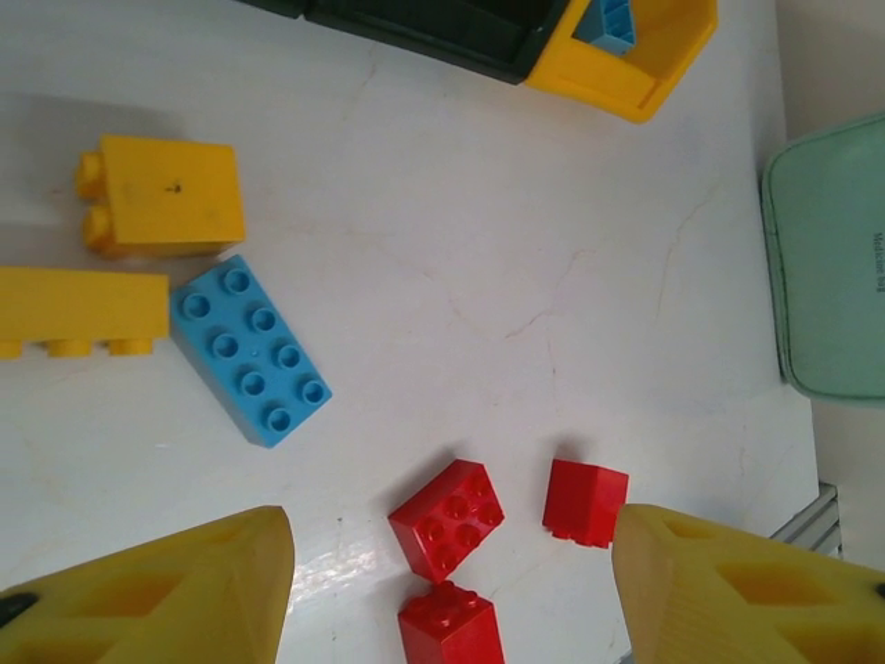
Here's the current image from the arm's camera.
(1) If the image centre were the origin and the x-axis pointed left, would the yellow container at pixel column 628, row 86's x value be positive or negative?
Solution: negative
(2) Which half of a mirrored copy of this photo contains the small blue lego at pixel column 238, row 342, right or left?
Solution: right
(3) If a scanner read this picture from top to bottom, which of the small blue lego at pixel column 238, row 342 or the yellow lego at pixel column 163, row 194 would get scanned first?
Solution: the yellow lego
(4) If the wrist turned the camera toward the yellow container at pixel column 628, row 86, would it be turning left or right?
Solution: right
